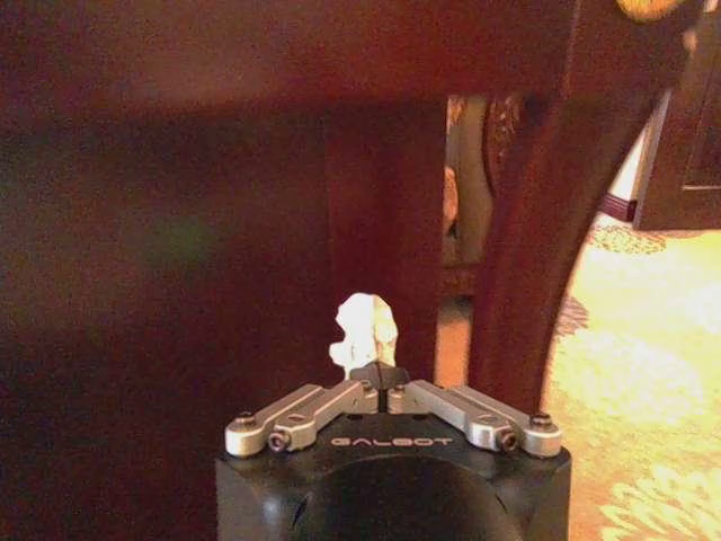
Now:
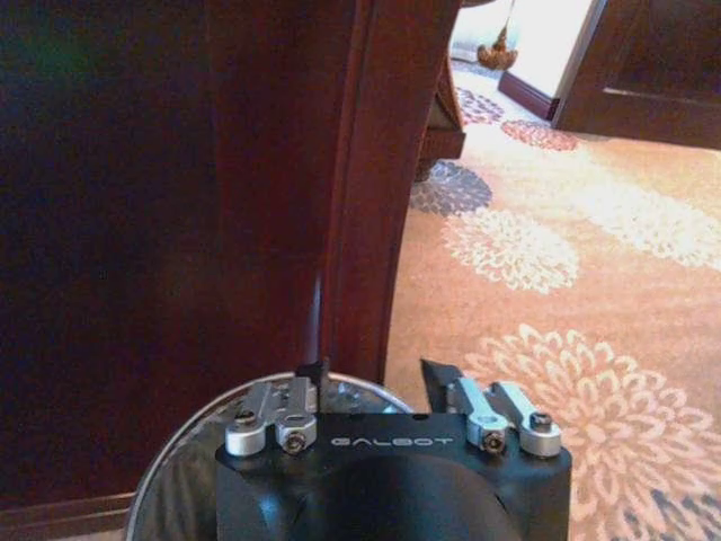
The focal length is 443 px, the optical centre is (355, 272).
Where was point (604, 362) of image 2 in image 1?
out of view
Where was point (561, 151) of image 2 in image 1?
[651, 254]
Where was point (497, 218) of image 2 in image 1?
[599, 339]
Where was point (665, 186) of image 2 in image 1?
out of view
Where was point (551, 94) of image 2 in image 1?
[627, 197]
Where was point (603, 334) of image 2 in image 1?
out of view
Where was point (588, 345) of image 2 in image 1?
out of view
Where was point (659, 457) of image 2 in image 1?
out of view
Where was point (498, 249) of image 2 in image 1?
[608, 376]
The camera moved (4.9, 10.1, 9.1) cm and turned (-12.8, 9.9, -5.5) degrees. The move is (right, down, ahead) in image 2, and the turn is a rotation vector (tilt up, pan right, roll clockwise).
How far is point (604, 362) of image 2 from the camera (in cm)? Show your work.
Same point in image 1: out of view, so can't triangulate
Estimated depth: about 78.1 cm
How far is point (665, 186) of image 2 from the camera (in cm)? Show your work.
Same point in image 1: out of view, so can't triangulate
Estimated depth: about 147.6 cm
